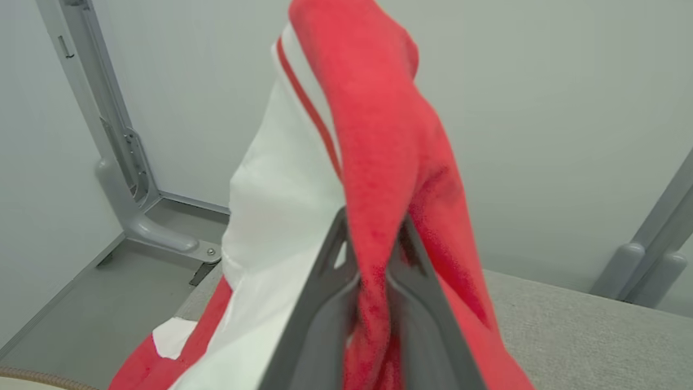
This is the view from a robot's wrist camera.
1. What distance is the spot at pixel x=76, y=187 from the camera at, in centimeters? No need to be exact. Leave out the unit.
69
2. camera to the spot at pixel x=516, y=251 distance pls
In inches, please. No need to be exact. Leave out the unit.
28
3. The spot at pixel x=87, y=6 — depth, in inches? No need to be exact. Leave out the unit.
26
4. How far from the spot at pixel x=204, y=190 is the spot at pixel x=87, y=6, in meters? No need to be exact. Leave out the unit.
0.39
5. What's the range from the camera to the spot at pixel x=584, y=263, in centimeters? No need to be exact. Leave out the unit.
67
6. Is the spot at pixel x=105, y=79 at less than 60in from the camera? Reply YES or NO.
YES.
